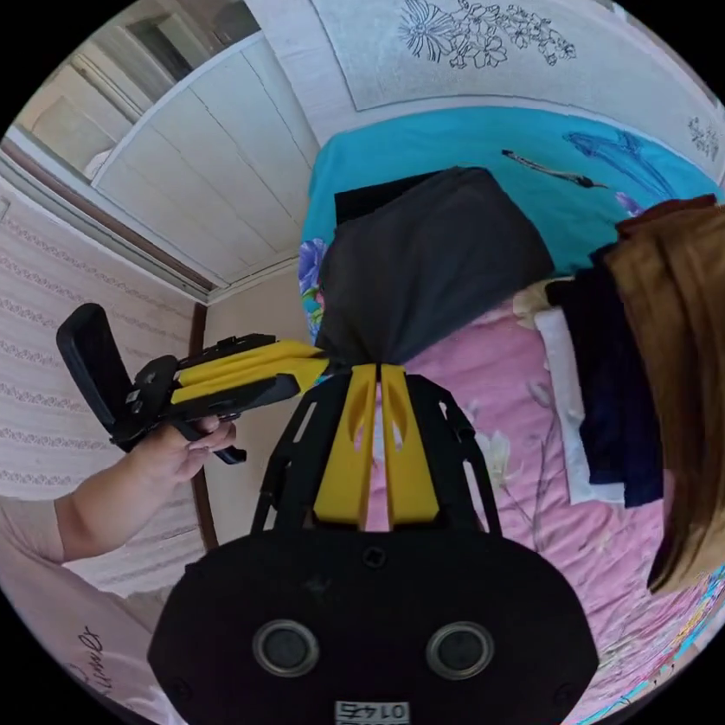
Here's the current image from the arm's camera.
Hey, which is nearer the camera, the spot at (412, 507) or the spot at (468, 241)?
spot at (412, 507)
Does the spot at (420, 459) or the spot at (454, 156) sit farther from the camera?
spot at (454, 156)
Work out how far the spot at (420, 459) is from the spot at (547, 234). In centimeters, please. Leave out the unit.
38
